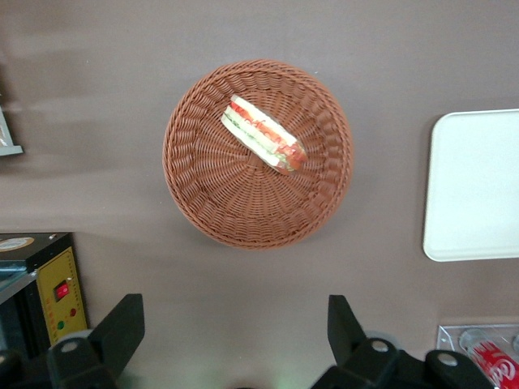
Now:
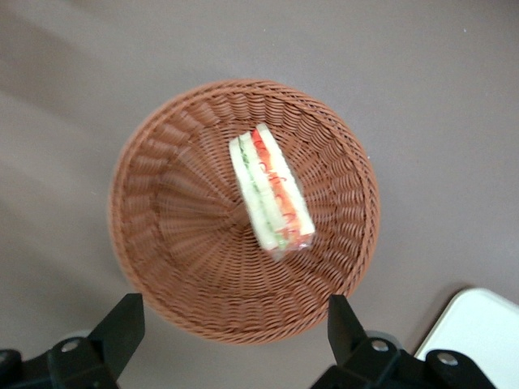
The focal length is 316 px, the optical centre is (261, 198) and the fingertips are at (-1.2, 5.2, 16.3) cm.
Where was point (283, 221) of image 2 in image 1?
[275, 145]
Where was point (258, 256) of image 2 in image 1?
[282, 180]
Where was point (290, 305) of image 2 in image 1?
[320, 199]
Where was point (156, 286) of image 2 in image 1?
[232, 233]
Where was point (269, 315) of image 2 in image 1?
[311, 212]
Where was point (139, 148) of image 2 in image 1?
[171, 157]
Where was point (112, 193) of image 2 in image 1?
[172, 191]
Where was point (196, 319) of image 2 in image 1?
[268, 239]
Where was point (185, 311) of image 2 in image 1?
[258, 238]
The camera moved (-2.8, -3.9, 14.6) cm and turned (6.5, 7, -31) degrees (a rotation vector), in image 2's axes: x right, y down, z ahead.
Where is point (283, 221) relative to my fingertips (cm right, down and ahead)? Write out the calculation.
Match in image 1: (275, 145)
Lens distortion: small
Corrected for the turn = (275, 145) rotated by (-6.5, -7, 31) degrees = (254, 184)
Parallax in y = 184 − 221 = -37 px
Pixels from centre = 184 − 198 = -14 px
Depth = (focal length × move down − pixels from centre × move ahead) ÷ parallax = (316 × (-3.9) − (-14) × 14.6) ÷ (-37) = (-1232.4 − (-204.4)) ÷ (-37) = -1028 ÷ (-37) = 27.8 cm
Right of the camera = (x − centre x) × depth ÷ focal length = (283 − 261) × 27.8 ÷ 316 = 1.9 cm
Down from the camera = (y − centre y) × depth ÷ focal length = (221 − 198) × 27.8 ÷ 316 = 2.0 cm
Offset = (right, down, depth) − fingertips = (1.9, 2.0, 27.8) − (-1.2, 5.2, 16.3) = (3.1, -3.2, 11.5) cm
Between the fingers? no
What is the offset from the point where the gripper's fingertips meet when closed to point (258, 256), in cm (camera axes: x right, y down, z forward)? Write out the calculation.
Match in image 1: (282, 180)
Lens distortion: small
Corrected for the turn = (282, 180) rotated by (-6.5, -7, 31) degrees = (242, 217)
Parallax in y = 217 − 256 = -39 px
Pixels from centre = 217 − 198 = 19 px
Depth = (focal length × move down − pixels from centre × move ahead) ÷ parallax = (316 × (-3.9) − 19 × 14.6) ÷ (-39) = (-1232.4 − 277.4) ÷ (-39) = -1509.8 ÷ (-39) = 38.7 cm
Right of the camera = (x − centre x) × depth ÷ focal length = (258 − 261) × 38.7 ÷ 316 = -0.4 cm
Down from the camera = (y − centre y) × depth ÷ focal length = (256 − 198) × 38.7 ÷ 316 = 7.1 cm
Offset = (right, down, depth) − fingertips = (-0.4, 7.1, 38.7) − (-1.2, 5.2, 16.3) = (0.8, 1.9, 22.4) cm
Between the fingers? no
